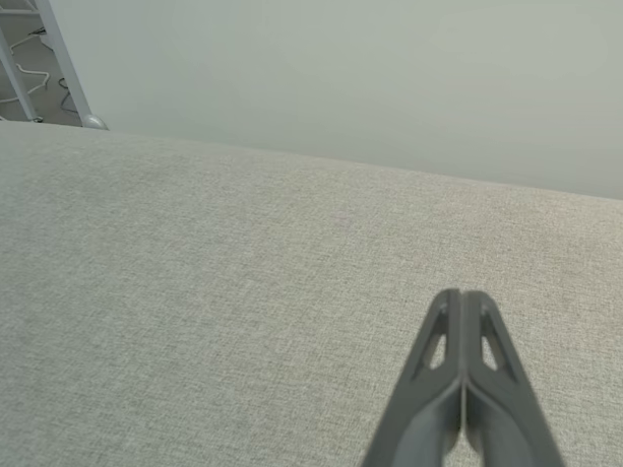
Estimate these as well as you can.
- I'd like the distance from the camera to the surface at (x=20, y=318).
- 327 mm
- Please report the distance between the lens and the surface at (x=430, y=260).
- 329 mm
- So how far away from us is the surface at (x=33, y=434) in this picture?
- 262 mm
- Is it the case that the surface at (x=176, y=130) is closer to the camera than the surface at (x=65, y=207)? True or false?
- false
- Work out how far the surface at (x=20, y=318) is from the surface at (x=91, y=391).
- 80 mm
